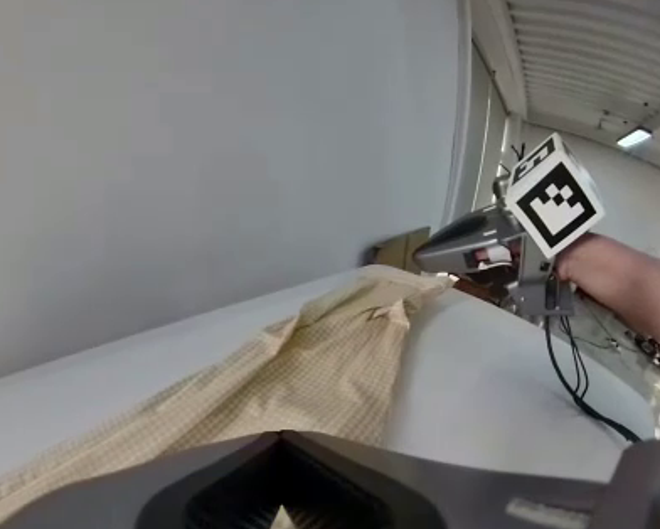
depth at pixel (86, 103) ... 222 mm
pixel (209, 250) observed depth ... 425 mm
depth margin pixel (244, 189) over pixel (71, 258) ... 210 mm
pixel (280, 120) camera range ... 478 mm
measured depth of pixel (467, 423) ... 209 mm
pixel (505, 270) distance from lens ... 252 mm
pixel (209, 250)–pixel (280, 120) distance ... 291 mm
